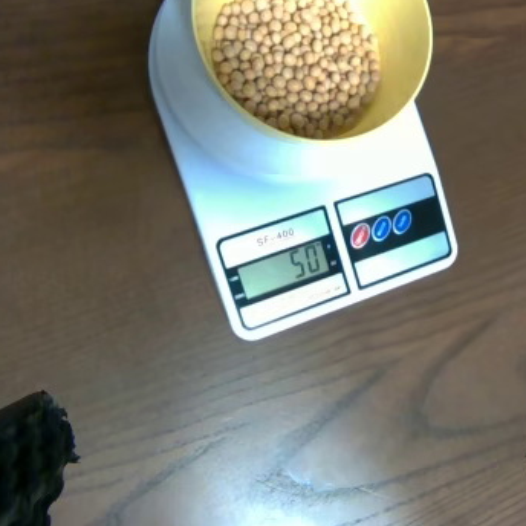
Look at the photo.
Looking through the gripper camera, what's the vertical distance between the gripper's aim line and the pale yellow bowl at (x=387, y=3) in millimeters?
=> 76 up
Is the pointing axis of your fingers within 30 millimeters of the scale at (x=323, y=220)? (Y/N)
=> N
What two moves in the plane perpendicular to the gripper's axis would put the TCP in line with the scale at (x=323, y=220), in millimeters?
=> 11 right, then 40 down
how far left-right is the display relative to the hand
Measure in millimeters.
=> 4 left
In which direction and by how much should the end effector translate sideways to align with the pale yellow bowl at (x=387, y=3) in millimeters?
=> 45 right
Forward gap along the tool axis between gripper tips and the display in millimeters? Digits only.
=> 189
